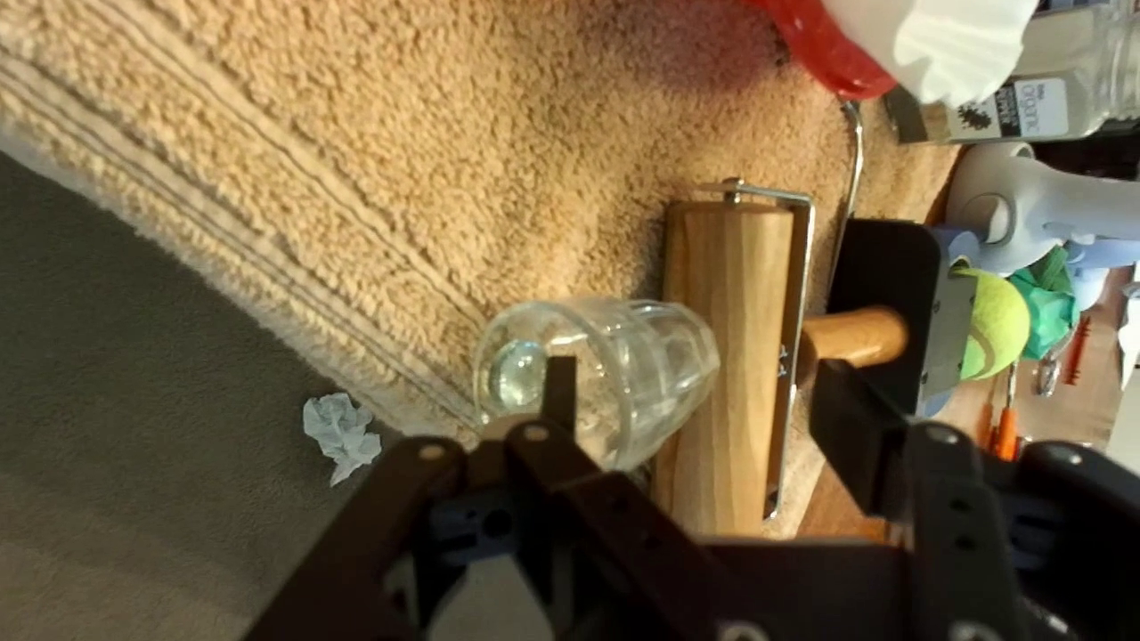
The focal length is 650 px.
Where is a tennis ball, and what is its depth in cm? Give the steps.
Pixel: (992, 325)
Edges: (989, 272), (996, 374)
Size in pixels = √((996 - 989)² + (374 - 272)²) = 102 px
True size ≈ 5.5 cm
Depth = focal length × true size / size in pixels = 650 × 5.5 / 102 = 35.0 cm
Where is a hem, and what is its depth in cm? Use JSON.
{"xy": [267, 276], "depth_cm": 14.5}
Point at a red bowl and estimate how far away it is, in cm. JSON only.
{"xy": [824, 50], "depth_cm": 18.7}
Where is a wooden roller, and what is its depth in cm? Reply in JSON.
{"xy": [729, 293], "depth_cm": 19.8}
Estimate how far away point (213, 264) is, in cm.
14.0
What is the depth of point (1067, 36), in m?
0.27
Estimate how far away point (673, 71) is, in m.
0.21
